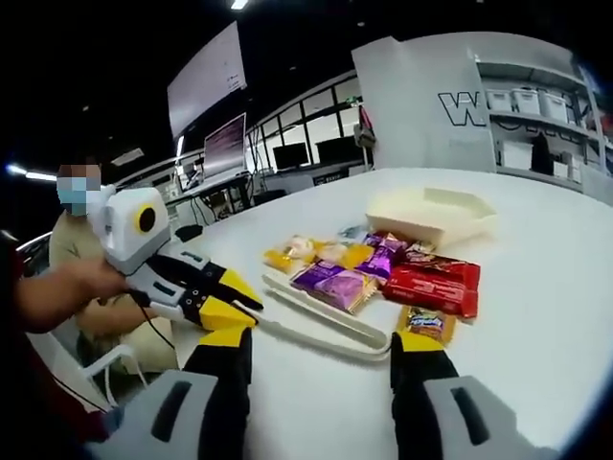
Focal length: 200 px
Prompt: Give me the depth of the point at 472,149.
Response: From the viewpoint of this photo, the point at 472,149 is 173.3 centimeters away.

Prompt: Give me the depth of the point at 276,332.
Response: From the viewpoint of this photo, the point at 276,332 is 15.2 centimeters away.

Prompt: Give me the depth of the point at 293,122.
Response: From the viewpoint of this photo, the point at 293,122 is 415.5 centimeters away.

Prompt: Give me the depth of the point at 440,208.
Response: From the viewpoint of this photo, the point at 440,208 is 32.6 centimeters away.

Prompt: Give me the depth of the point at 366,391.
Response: From the viewpoint of this photo, the point at 366,391 is 9.2 centimeters away.

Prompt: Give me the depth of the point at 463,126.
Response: From the viewpoint of this photo, the point at 463,126 is 170.3 centimeters away.

